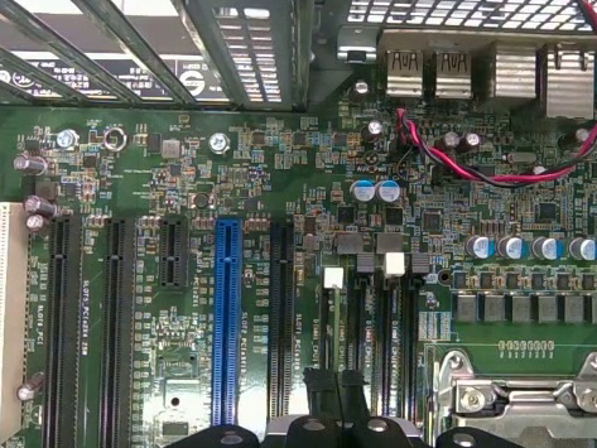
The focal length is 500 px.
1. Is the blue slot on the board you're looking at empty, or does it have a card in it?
It's empty.
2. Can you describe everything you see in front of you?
I'm looking down at a green circuit board fitted inside a metal computer case, with my gripper at the bottom of the view. The board has several long expansion slots, mostly black with one blue, along with memory slots, capacitors and part of a metal-framed socket at the lower right. Metal ports sit along the top edge, and a twisted red and black cable runs across the upper right.
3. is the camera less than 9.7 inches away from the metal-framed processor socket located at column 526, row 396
yep
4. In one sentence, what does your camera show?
My camera shows the inside of a computer case from above, with my gripper over the memory slots of a green motherboard.
